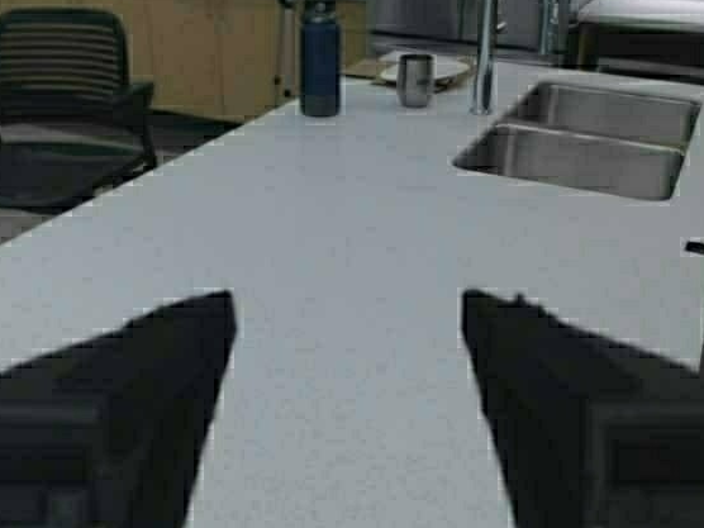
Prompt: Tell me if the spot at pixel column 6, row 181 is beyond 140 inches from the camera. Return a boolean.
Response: False

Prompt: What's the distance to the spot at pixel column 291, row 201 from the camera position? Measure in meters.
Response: Estimated at 1.302 meters.

